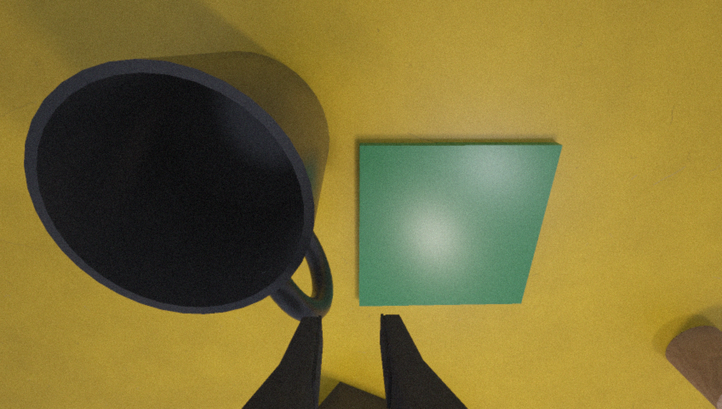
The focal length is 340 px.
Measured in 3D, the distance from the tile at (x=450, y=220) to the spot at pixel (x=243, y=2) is 14.1 cm.
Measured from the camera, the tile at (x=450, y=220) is 18.5 cm away.
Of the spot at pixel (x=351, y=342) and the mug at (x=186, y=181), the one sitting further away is the spot at pixel (x=351, y=342).
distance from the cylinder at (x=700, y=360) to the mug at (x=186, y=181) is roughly 32.4 cm
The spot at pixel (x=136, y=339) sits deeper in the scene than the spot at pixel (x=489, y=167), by 5.0 cm.
